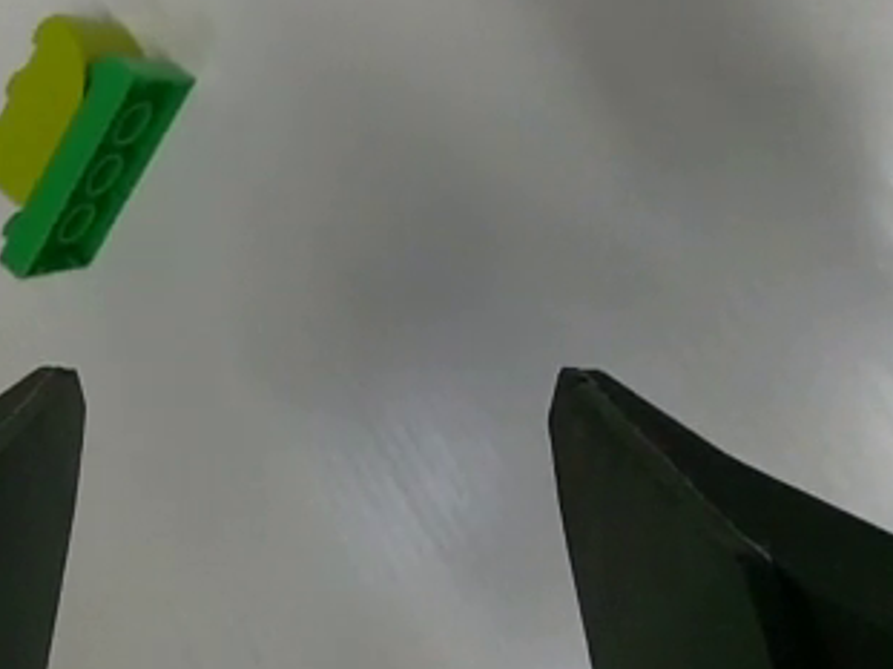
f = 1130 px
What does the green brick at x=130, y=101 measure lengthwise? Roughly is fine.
6 centimetres
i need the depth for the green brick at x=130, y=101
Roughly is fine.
29 centimetres
